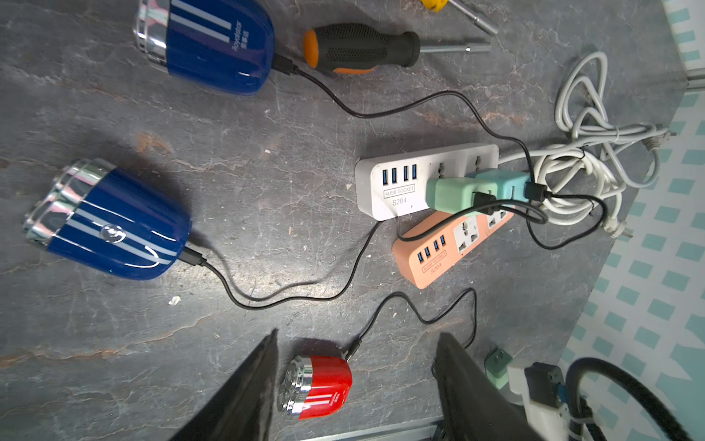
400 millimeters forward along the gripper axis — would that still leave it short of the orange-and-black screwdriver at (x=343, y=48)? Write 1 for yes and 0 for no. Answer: 0
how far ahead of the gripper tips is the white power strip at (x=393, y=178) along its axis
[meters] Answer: Roughly 0.143 meters
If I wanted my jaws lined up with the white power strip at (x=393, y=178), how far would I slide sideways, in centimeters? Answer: 3.3 centimeters right
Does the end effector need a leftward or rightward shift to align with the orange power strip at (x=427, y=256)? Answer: Right
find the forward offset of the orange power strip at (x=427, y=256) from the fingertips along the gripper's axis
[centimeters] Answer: Roughly 15.0 centimeters
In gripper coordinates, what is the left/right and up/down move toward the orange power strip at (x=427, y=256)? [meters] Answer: 0.075 meters right and 0.066 meters down
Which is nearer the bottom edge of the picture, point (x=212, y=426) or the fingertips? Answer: Point (x=212, y=426)
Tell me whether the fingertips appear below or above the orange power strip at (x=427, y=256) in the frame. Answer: Below
